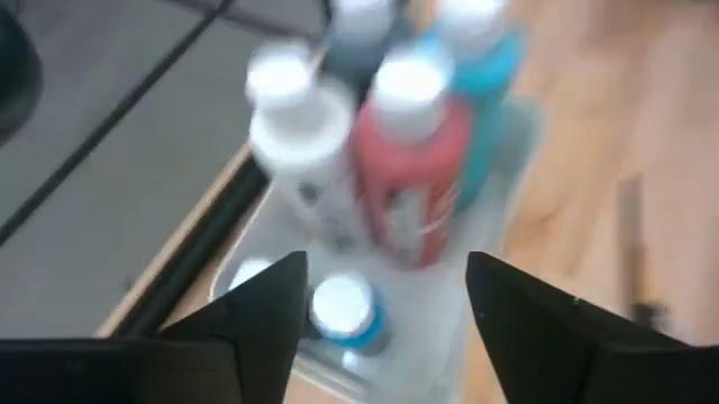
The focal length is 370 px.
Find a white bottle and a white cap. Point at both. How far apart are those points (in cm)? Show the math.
White bottle: pixel (303, 117), depth ~ 15.1 cm
White cap: pixel (410, 84), depth ~ 13.1 cm
Difference in the image plane ~ 4.2 cm
Depth difference = 15.1 - 13.1 = 2.0 cm
Total distance = sqrt(difference in the image plane**2 + depth difference**2) = sqrt(4.2**2 + 2.0**2) = 4.7 cm
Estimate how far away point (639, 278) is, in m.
0.245
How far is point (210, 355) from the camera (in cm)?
4.8
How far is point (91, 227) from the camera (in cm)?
132.3
